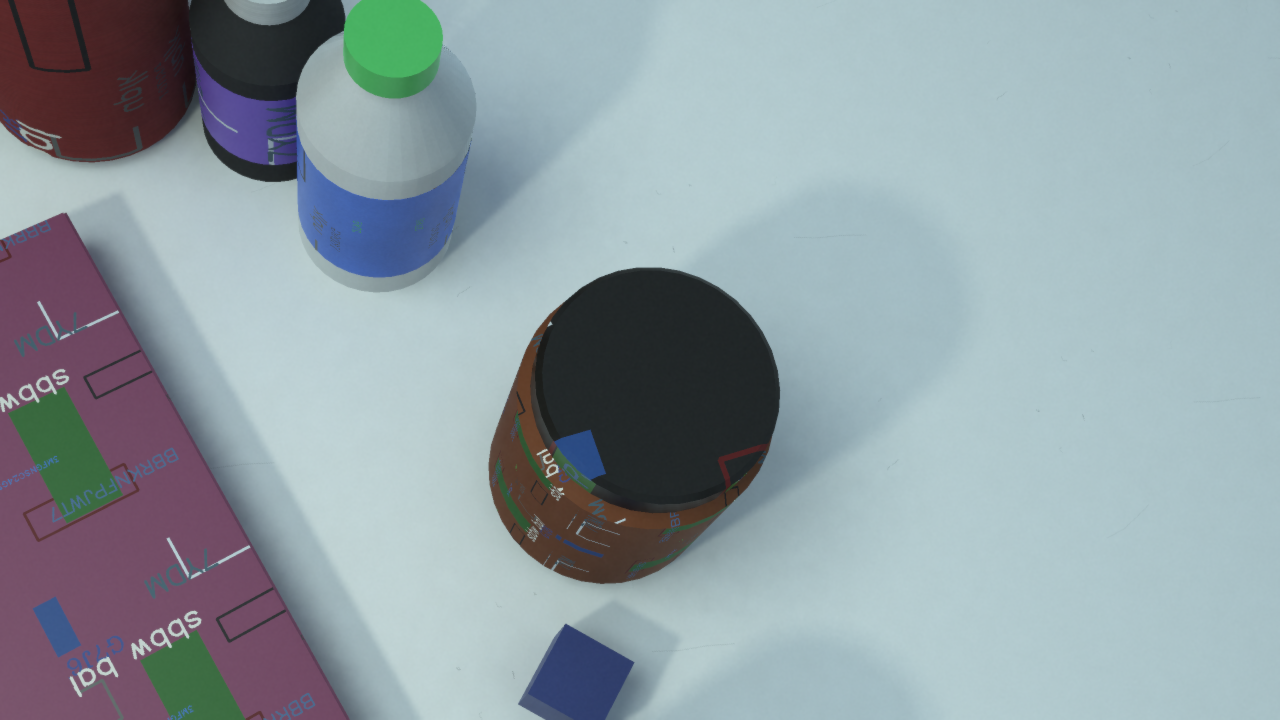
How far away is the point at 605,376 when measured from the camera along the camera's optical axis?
48.3 cm

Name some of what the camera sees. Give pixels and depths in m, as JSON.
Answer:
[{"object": "jar", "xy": [632, 424], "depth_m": 0.480}]

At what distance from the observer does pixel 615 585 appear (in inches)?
22.66

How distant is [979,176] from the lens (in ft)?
2.187

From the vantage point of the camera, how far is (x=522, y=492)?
52.3cm

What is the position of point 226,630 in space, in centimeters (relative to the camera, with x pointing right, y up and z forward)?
(-13.6, -8.9, 51.4)

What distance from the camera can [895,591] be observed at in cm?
59.6

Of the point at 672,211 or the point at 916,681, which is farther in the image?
the point at 672,211

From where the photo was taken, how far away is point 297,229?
598 millimetres

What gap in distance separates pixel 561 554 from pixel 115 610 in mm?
148

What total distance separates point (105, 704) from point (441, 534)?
12.9cm

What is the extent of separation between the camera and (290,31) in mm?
524

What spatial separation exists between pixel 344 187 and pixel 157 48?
8.8 cm

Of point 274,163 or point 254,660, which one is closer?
point 254,660

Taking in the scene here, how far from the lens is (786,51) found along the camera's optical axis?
0.669 metres

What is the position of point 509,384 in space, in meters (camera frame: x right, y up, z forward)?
(-0.050, -0.009, 0.594)

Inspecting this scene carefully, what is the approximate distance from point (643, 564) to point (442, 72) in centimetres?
18.1

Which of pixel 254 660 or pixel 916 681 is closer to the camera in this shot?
pixel 254 660
